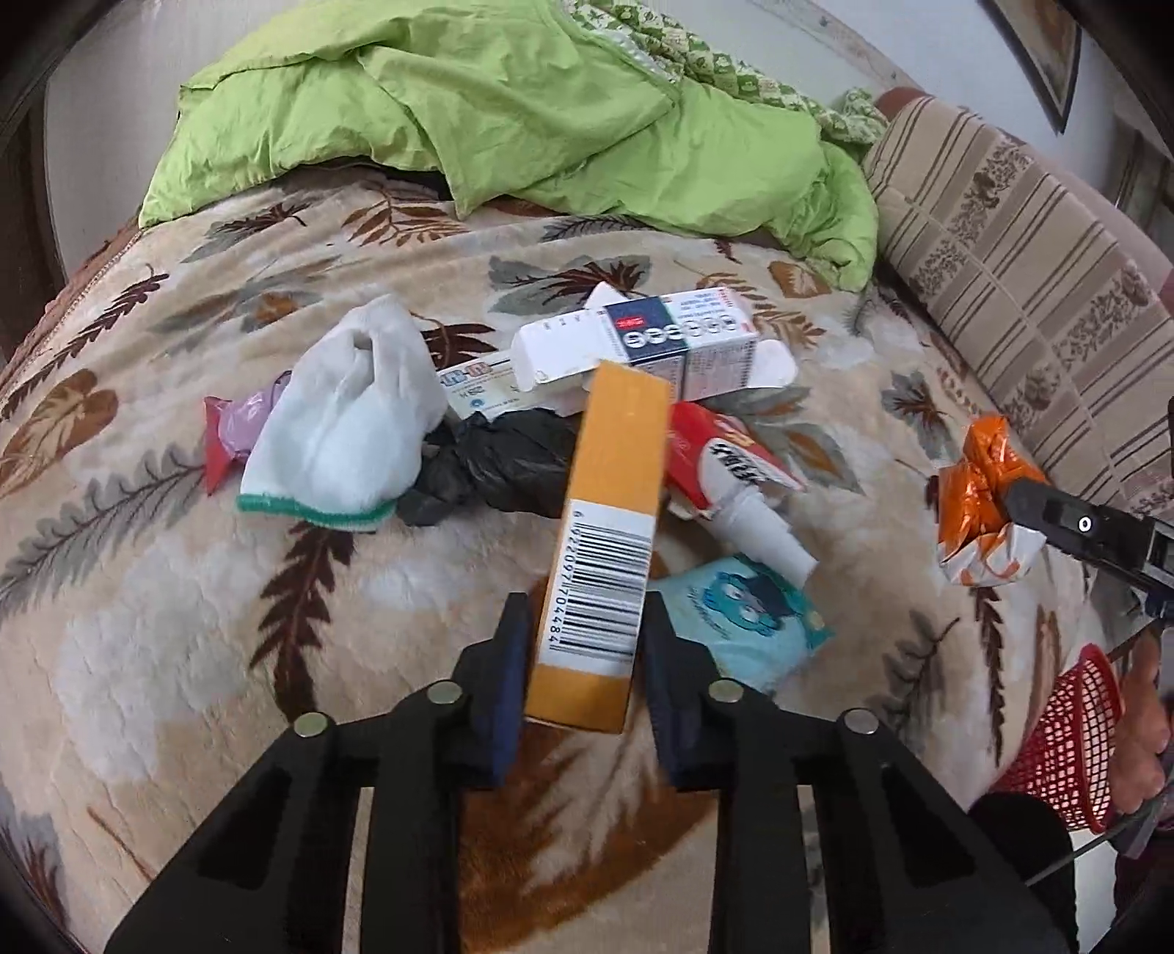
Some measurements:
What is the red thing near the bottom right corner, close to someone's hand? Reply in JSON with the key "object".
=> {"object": "red plastic mesh basket"}
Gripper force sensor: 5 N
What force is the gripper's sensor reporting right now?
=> 5 N
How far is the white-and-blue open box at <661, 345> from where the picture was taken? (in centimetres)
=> ~18.7cm
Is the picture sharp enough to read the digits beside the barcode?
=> Yes, the barcode digits are sharp enough to read.
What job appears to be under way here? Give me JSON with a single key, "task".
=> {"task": "picking up small items scattered on a bed with grippers"}
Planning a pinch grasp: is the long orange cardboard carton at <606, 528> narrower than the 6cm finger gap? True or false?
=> true
